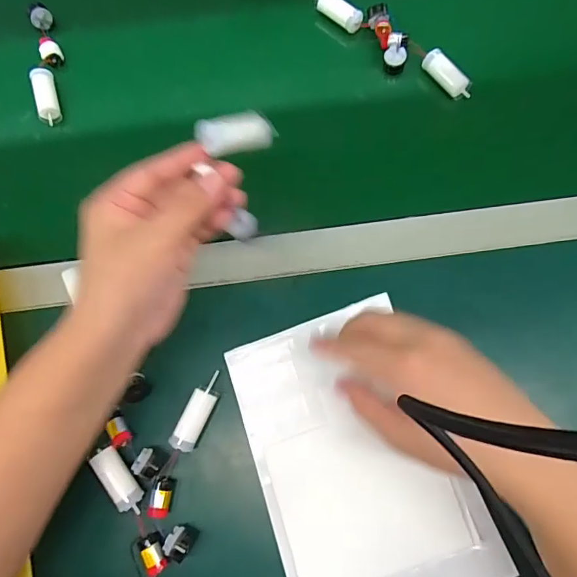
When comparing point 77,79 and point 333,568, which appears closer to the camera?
point 333,568

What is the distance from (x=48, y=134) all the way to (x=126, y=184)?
0.229 metres

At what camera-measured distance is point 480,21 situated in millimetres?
537

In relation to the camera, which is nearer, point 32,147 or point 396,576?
point 396,576

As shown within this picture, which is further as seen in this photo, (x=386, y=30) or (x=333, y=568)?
(x=386, y=30)

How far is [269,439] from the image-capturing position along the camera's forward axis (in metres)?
0.364

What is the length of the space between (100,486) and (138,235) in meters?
0.206

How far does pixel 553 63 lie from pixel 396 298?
1.086 feet

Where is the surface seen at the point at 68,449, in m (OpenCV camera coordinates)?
(-0.141, 0.103, 0.285)

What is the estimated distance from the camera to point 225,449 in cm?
36.4

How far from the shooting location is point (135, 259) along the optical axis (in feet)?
0.925

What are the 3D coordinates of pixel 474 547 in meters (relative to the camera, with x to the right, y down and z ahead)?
(0.143, 0.200, 0.335)

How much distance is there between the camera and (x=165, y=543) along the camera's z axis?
0.336 metres

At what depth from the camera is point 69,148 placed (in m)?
0.472

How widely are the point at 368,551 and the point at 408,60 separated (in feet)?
1.515

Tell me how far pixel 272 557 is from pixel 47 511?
0.166 meters

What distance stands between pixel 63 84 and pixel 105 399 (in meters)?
0.361

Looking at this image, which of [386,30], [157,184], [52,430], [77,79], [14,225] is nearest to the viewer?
[52,430]

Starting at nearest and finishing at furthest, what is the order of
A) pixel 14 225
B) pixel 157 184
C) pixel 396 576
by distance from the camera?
pixel 157 184
pixel 396 576
pixel 14 225

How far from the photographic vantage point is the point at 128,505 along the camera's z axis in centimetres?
34.8

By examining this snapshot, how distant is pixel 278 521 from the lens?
0.349m

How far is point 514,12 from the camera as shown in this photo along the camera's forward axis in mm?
519

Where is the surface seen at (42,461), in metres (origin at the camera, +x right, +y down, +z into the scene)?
(-0.150, 0.105, 0.273)
